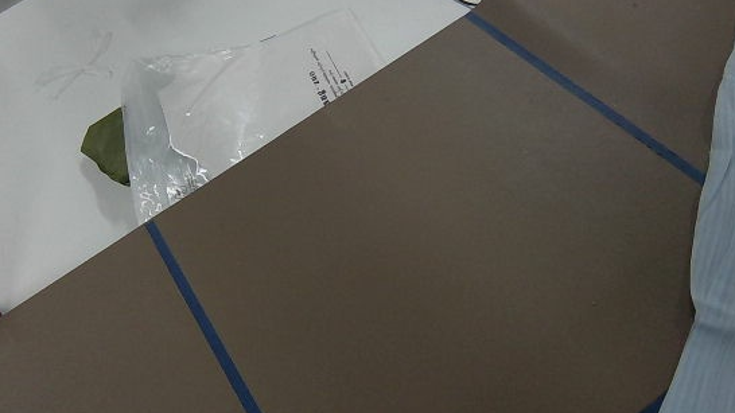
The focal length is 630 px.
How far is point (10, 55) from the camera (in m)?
1.00
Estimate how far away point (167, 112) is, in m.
0.80
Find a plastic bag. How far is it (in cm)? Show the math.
Pixel: (201, 110)
Endpoints: (127, 150), (344, 10)
Span in the image = √((344 - 127)² + (150 - 10)²) = 258 px
True span ≈ 35.6 cm
Depth = focal length × true span / span in the image = 630 × 35.6 / 258 = 86.9 cm
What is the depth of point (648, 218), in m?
0.50
